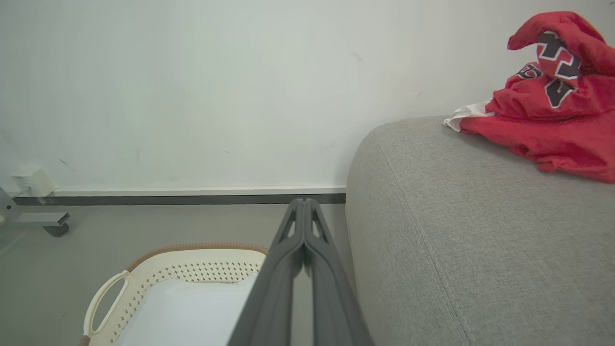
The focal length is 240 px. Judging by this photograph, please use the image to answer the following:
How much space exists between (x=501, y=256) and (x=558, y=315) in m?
0.056

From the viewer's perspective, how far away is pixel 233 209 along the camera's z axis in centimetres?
78.4

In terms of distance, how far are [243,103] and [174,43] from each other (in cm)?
19.5

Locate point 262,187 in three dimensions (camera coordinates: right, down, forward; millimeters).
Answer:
(-144, -14, 760)

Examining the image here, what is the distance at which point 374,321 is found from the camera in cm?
29.5

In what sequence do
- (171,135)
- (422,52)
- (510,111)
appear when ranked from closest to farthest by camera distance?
(510,111) < (422,52) < (171,135)

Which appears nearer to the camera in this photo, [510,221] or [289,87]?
[510,221]

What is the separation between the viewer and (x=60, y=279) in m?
0.587

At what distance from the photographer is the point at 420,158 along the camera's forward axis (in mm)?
339

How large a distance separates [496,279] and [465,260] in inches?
1.10

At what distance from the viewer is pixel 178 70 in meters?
0.551

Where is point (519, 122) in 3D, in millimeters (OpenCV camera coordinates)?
(265, -86, 279)

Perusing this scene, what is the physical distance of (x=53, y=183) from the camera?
77.5cm

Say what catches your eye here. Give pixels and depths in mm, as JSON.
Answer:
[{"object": "grey seat", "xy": [456, 216], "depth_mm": 247}, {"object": "clothing", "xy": [552, 105], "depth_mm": 244}, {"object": "basket", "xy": [192, 249], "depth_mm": 480}]

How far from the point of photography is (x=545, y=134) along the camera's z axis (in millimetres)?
256

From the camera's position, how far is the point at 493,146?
320 millimetres

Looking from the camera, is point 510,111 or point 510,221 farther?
point 510,111

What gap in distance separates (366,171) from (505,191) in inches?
8.08
